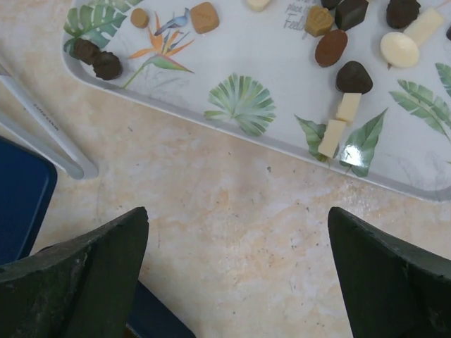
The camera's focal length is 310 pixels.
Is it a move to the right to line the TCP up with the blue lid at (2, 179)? no
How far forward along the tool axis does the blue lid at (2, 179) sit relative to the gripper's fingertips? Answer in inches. 5.2 in
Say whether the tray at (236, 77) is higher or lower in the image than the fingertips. higher
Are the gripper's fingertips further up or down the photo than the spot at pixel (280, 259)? up
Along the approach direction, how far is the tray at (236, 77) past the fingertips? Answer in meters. 0.197 m
